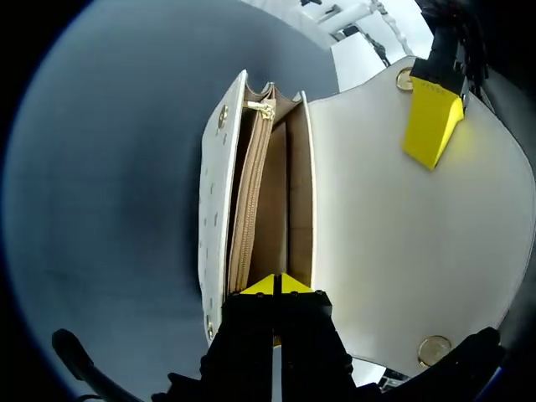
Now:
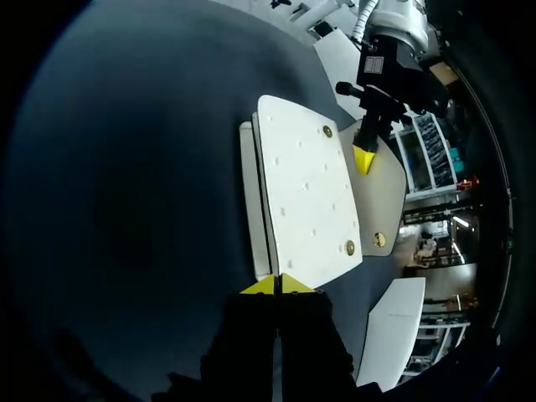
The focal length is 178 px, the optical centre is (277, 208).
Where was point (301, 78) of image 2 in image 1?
[302, 81]
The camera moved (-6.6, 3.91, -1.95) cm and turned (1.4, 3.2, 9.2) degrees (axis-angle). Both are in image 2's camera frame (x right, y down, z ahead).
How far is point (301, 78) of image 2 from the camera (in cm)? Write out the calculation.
Match in image 1: (302, 81)
Lens distortion: too large to triangulate
Depth by eye ≈ 33.5 cm
